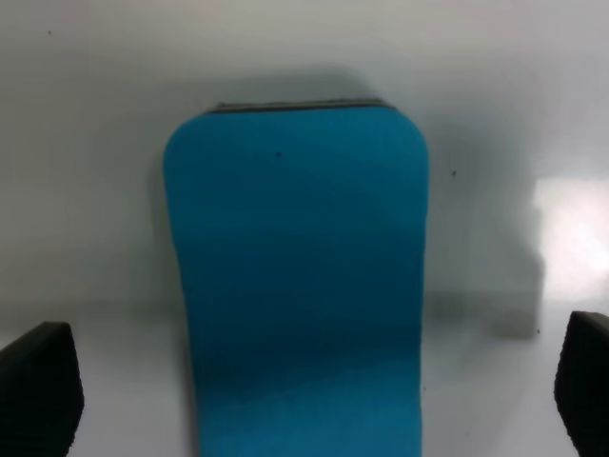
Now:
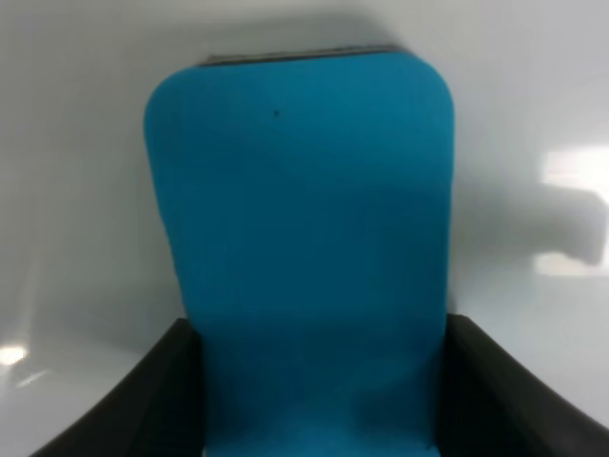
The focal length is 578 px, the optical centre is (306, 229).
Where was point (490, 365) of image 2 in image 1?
on the gripper
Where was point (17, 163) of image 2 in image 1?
out of view
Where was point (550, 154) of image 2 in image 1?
out of view
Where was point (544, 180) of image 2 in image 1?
out of view
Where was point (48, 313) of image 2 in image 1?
out of view
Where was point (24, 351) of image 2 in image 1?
out of view
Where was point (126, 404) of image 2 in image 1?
on the gripper
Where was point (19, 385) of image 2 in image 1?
out of view
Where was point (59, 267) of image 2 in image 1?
out of view
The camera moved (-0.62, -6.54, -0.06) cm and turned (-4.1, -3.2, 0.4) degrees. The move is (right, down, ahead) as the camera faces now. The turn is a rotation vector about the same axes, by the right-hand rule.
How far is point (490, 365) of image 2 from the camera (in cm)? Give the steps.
In image 1: it moves with the camera, so can't triangulate
Depth ~ 10.7 cm
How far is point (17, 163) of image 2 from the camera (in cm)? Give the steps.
In image 1: out of view, so can't triangulate
Depth ~ 11.8 cm
